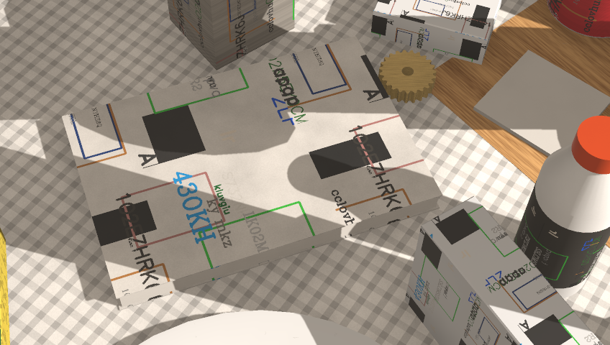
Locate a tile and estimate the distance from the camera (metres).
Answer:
(541, 103), 0.709 metres

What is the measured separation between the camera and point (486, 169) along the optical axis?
680 mm

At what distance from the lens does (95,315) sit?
24.04 inches

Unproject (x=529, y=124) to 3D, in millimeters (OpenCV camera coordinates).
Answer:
(161, -34, 698)

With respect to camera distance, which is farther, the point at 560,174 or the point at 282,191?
the point at 282,191

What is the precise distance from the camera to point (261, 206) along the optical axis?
0.639 meters

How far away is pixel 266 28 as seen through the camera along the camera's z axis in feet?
2.391

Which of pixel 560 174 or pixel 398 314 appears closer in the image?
pixel 560 174

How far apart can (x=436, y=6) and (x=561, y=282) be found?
0.780 feet

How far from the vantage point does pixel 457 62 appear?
73.5 centimetres

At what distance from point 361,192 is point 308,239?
4.9 centimetres

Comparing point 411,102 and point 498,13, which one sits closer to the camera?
point 411,102

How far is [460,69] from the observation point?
731mm

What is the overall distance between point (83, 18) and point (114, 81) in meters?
0.071

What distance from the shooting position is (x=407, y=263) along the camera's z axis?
0.636 metres

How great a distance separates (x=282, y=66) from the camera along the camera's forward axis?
0.708 metres

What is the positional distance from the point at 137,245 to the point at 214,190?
6.3 cm

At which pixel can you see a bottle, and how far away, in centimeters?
[570, 209], 54.3 centimeters

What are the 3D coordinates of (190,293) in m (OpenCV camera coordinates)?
(-0.073, 0.077, 0.621)
